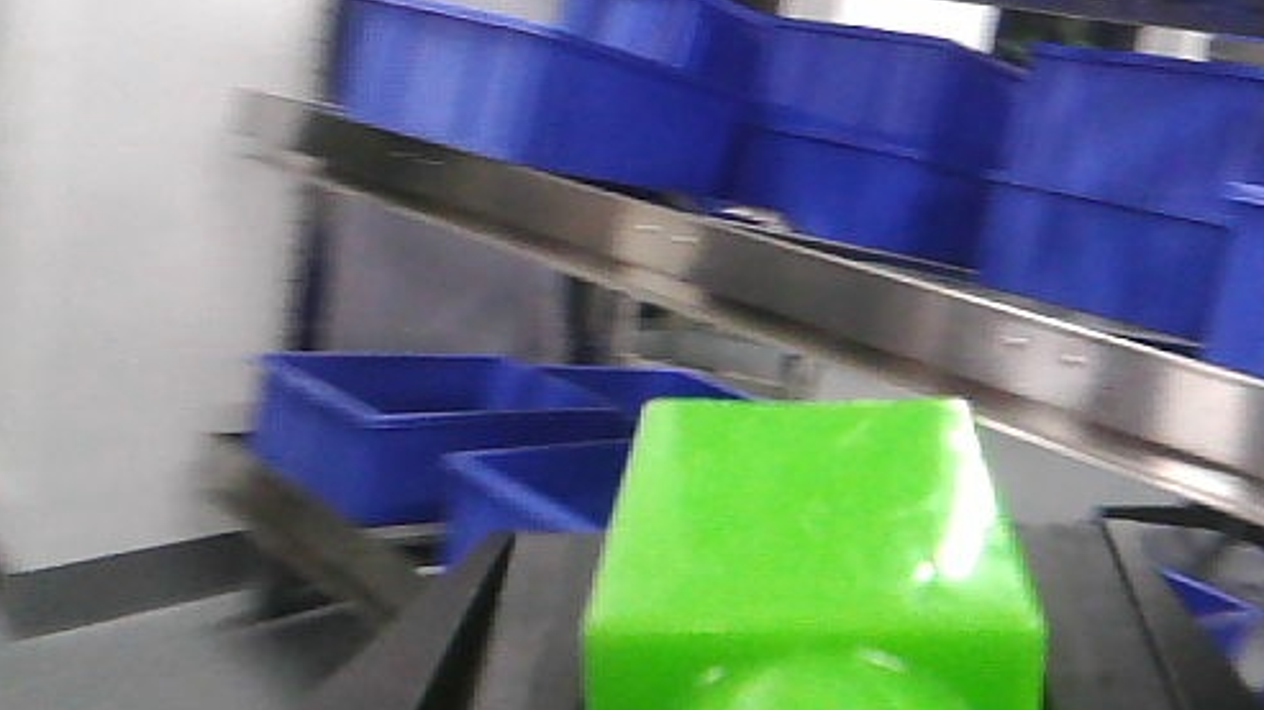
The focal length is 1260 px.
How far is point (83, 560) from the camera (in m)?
2.054
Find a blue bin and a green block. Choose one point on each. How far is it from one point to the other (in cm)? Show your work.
Blue bin: at (357, 429), depth ≈ 184.6 cm
Green block: at (819, 634), depth ≈ 8.5 cm
Offset in the image plane ≈ 66.6 cm
Depth offset = 184.6 − 8.5 = 176.1 cm
Distance = √(offset in the image plane² + depth offset²) = √(66.6² + 176.1²) = 188.3 cm
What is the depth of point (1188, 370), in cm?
102.4
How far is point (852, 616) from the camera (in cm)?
8.6
